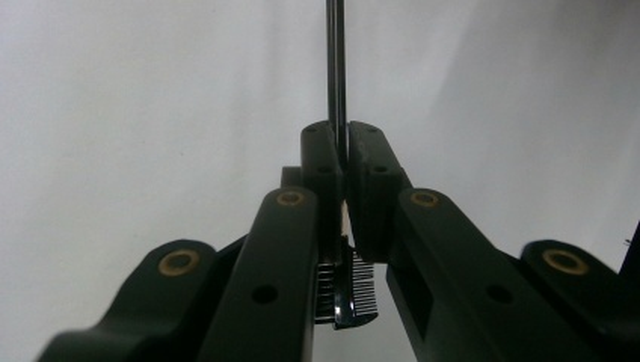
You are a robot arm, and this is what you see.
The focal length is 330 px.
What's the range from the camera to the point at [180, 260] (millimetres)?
63
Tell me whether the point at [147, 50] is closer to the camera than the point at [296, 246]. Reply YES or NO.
NO
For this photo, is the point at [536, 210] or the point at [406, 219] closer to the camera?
point at [406, 219]
